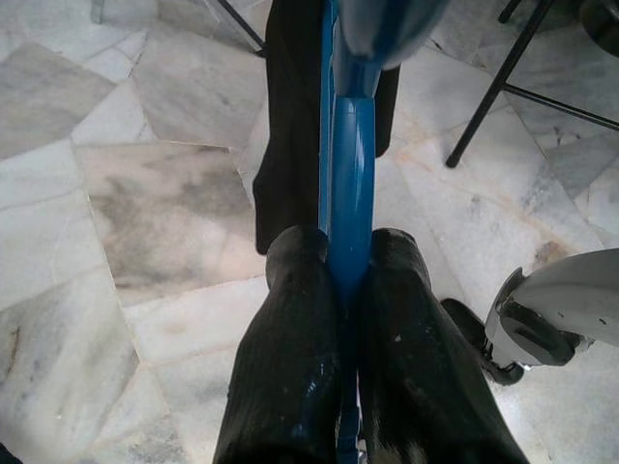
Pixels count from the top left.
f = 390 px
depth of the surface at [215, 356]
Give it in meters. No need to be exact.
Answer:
0.71 m or so.
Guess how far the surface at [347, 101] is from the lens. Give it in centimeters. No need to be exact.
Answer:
Roughly 8 cm from the viewpoint.
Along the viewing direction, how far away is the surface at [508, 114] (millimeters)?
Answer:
Estimated at 843 mm.
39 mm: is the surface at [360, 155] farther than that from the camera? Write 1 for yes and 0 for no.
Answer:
1
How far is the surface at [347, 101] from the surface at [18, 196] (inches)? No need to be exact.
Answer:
Roughly 36 in.
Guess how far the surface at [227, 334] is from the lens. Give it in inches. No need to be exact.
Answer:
About 28 in.
